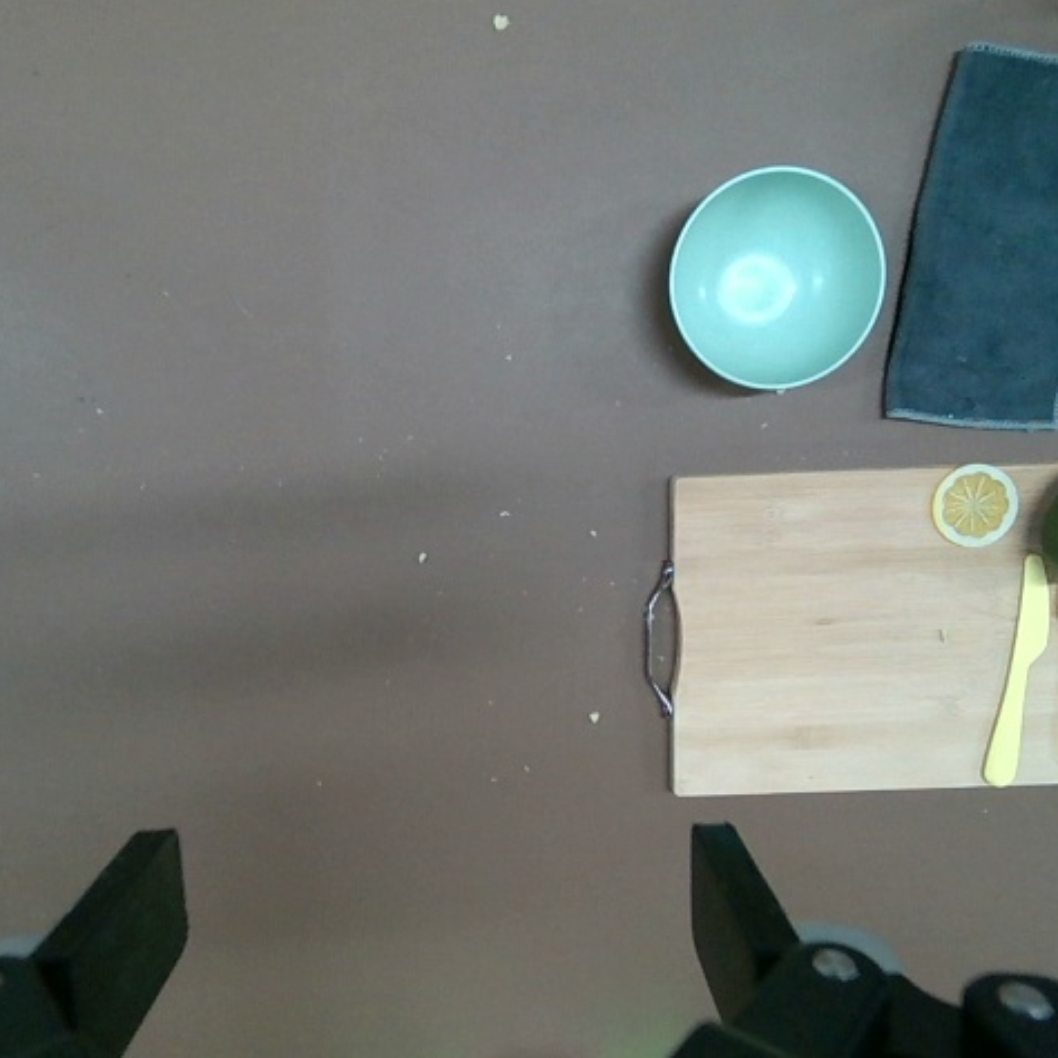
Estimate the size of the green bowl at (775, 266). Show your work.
Actual span ≈ 13.3 cm
Opposite edges: (698, 357), (856, 199)
Span in pixels = √((856 - 698)² + (357 - 199)²) = 223 px
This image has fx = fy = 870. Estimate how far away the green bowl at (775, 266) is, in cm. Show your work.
Depth = focal length × actual span / span in pixels = 870 × 13.3 / 223 = 51.9 cm
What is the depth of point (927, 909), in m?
0.658
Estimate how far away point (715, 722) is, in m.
0.625
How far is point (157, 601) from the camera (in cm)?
62.4
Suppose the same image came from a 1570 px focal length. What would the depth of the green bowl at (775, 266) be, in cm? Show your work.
Depth = focal length × actual span / span in pixels = 1570 × 13.3 / 223 = 93.6 cm
